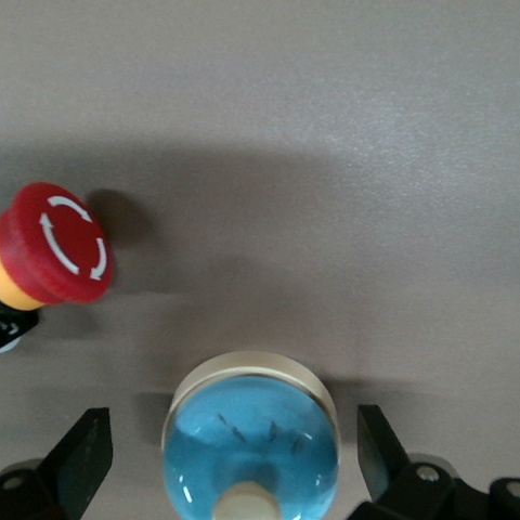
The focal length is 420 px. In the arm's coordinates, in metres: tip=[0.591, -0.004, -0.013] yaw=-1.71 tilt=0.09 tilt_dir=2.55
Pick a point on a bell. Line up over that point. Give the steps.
Bell: pixel (250, 446)
Going straight down, the gripper lands at: (233, 414)
Error right in the picture ≈ 0.009 m
Error up in the picture ≈ 0.013 m (as if seen from straight overhead; perspective puts the point's pixel below the landing spot)
Picture right, in the arm's axes = (cos(yaw), sin(yaw)) = (cos(-1.71), sin(-1.71)) = (-0.139, -0.990)
Picture up, in the arm's axes = (-sin(yaw), cos(yaw)) = (0.990, -0.139)
Move = error right * picture right + error up * picture up = 0.009 * (-0.139, -0.990) + 0.013 * (0.990, -0.139) = (0.012, -0.011) m
Target = tip + move = (0.591, -0.004) + (0.012, -0.011) = (0.603, -0.015) m
Length of the move = sqrt(0.012^2 + (-0.011)^2) = 0.016 m
Lined up to begin with (within 0.02 m)? 0.016 < 0.02, so yes
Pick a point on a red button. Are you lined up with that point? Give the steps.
Red button: pixel (48, 245)
Going straight down, the gripper lands at: (233, 414)
Error right in the picture ≈ -0.047 m
Error up in the picture ≈ 0.073 m
Picture right, in the arm's axes = (cos(yaw), sin(yaw)) = (cos(-1.71), sin(-1.71)) = (-0.139, -0.990)
Picture up, in the arm's axes = (-sin(yaw), cos(yaw)) = (0.990, -0.139)
Move = error right * picture right + error up * picture up = -0.047 * (-0.139, -0.990) + 0.073 * (0.990, -0.139) = (0.079, 0.036) m
Target = tip + move = (0.591, -0.004) + (0.079, 0.036) = (0.670, 0.032) m
Length of the move = sqrt(0.079^2 + 0.036^2) = 0.087 m
Lined up (within 0.02 m)? 0.087 >= 0.02, so no
